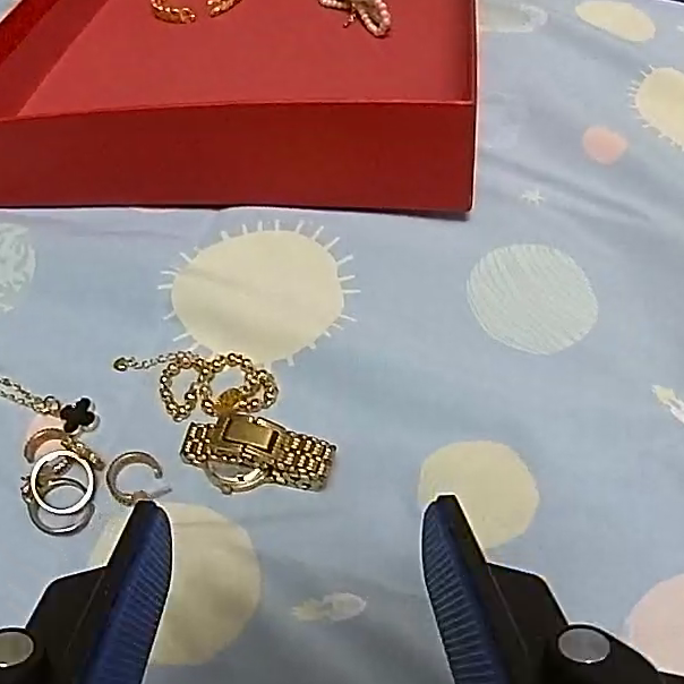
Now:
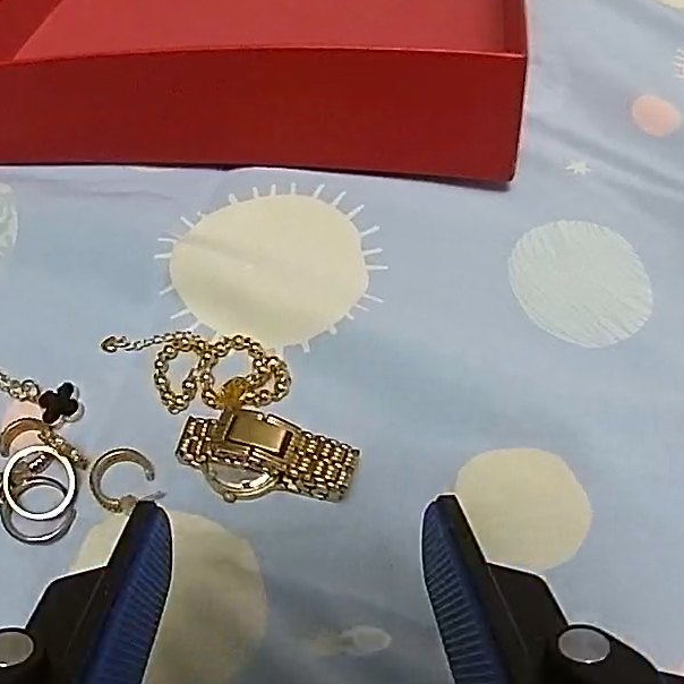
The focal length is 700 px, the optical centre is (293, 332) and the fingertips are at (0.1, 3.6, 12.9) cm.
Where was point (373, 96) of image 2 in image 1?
[343, 143]
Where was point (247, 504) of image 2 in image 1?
[241, 495]
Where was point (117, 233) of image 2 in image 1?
[124, 268]
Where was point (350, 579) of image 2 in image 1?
[331, 554]
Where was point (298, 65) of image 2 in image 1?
[277, 118]
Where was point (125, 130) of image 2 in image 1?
[127, 176]
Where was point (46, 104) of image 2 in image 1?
[56, 154]
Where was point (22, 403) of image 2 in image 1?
[44, 417]
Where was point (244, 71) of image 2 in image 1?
[230, 125]
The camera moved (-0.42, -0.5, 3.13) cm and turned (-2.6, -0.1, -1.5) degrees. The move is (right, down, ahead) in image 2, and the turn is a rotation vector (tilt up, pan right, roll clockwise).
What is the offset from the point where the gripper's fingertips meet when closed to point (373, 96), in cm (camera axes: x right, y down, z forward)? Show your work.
In image 1: (343, 143)
Lens distortion: small
With the camera's turn undone = (343, 143) rotated by (2.6, 0.1, 1.5) degrees = (350, 110)
Disparity in x = 350 − 373 = -23 px
Pixels from centre = 350 − 293 = 57 px
Depth = (focal length × move right − pixels from centre × move ahead) ÷ disparity = (700 × (-0.42) − 57 × 3.13) ÷ (-23) = (-294 − 178.41) ÷ (-23) = -472.41 ÷ (-23) = 20.5 cm
Right of the camera ≈ 2.5 cm
Down from the camera ≈ -7.2 cm
From the fingertips = (right, down, depth) − fingertips = (2.5, -7.2, 20.5) − (0.1, 3.6, 12.9) = (2.4, -10.8, 7.6) cm
If I closed now, would that point be between the fingertips? no
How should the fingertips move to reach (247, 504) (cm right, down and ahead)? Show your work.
In image 1: (241, 495)
Lens distortion: small
With the camera's turn undone = (241, 495) rotated by (2.6, 0.1, 1.5) degrees = (239, 460)
Disparity in y = 460 − 504 = -44 px
Pixels from centre = 460 − 332 = 128 px
Depth = (focal length × move down − pixels from centre × move ahead) ÷ disparity = (700 × (-0.5) − 128 × 3.13) ÷ (-44) = (-350 − 400.64) ÷ (-44) = -750.64 ÷ (-44) = 17.1 cm
Right of the camera = (x − centre x) × depth ÷ focal length = (247 − 293) × 17.1 ÷ 700 = -1.1 cm
Down from the camera = (y − centre y) × depth ÷ focal length = (504 − 332) × 17.1 ÷ 700 = 4.2 cm
From the fingertips = (right, down, depth) − fingertips = (-1.1, 4.2, 17.1) − (0.1, 3.6, 12.9) = (-1.2, 0.6, 4.2) cm
If I closed now, would that point be between the fingertips? no
